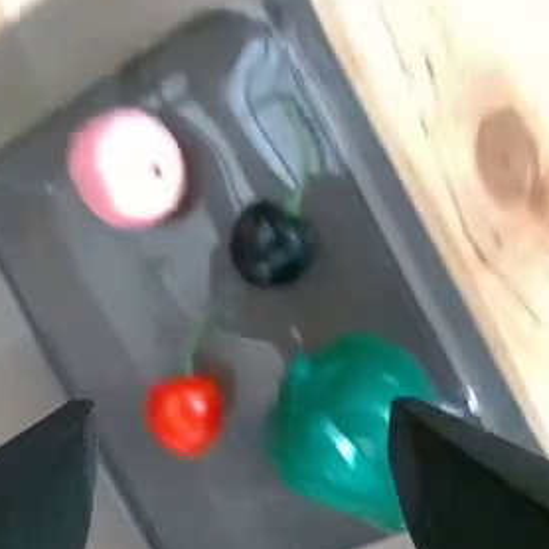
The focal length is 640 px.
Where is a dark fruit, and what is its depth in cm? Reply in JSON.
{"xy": [271, 234], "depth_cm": 18.2}
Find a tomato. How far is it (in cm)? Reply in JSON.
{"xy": [184, 399], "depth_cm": 20.4}
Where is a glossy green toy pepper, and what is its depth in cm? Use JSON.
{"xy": [346, 384], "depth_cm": 18.3}
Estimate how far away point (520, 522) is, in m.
0.070
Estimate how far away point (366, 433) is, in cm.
17.6
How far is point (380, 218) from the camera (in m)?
0.194
